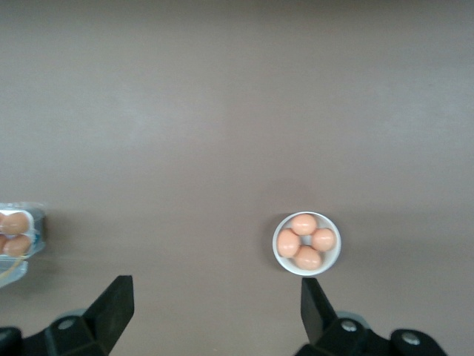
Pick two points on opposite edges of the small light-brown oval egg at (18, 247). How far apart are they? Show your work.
True size ≈ 3.7 cm
Edge pixels: (10, 239), (24, 253)
Size in the image = sqrt((24 - 10)^2 + (253 - 239)^2) = 20 px
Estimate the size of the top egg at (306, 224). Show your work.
True size ≈ 4.6 cm
Edge pixels: (291, 224), (316, 224)
Size in the image = 316 - 291 = 25 px
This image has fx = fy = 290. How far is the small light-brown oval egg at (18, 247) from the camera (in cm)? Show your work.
Depth = focal length * true size / size in the image = 290 * 3.7 / 20 = 53.6 cm
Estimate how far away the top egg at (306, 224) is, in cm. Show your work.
Depth = focal length * true size / size in the image = 290 * 4.6 / 25 = 53.4 cm
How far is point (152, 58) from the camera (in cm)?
54.7
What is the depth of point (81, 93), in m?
0.562
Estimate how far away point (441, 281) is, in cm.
55.5
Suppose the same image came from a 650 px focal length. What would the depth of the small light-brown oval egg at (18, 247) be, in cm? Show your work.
Depth = focal length * true size / size in the image = 650 * 3.7 / 20 = 120.2 cm
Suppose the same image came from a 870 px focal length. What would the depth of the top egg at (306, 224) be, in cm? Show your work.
Depth = focal length * true size / size in the image = 870 * 4.6 / 25 = 160.1 cm
